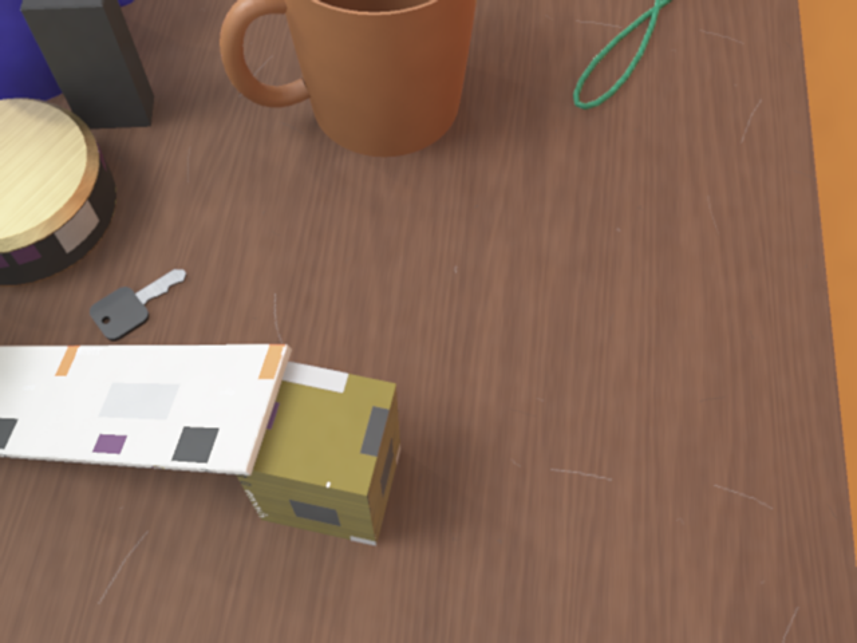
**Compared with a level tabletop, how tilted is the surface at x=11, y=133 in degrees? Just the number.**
0

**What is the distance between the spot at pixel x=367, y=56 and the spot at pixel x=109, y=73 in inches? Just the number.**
5.0

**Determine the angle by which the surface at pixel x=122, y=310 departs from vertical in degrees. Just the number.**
90

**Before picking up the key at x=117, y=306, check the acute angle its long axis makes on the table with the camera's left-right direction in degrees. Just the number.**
39

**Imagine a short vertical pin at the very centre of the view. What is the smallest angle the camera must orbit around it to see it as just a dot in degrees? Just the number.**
28

